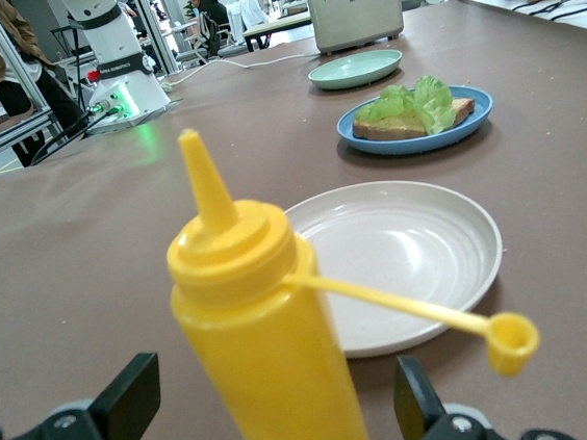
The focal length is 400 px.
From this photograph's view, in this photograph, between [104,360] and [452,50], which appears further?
[452,50]

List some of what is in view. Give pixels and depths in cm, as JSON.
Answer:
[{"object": "yellow squeeze bottle", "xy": [258, 347], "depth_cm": 10.8}]

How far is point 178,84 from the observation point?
136.1cm

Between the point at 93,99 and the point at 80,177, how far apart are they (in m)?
0.442

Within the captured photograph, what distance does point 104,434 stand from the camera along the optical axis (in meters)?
0.114

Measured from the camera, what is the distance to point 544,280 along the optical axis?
0.263m

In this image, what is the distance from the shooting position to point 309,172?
50.5 cm

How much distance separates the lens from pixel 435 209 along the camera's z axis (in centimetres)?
34.0

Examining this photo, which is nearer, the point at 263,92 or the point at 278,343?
the point at 278,343

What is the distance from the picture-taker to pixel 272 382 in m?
0.116

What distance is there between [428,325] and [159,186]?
45.9cm

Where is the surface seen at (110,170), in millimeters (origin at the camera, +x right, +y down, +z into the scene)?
(-325, -89, 725)

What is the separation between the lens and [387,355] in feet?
0.808

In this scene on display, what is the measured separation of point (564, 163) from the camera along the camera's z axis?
1.222ft

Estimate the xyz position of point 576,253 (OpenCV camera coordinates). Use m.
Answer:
(0.199, 0.023, 0.274)

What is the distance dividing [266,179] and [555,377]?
15.00 inches

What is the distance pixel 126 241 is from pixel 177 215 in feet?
0.212

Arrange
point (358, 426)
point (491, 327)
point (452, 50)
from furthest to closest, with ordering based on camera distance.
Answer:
point (452, 50)
point (358, 426)
point (491, 327)
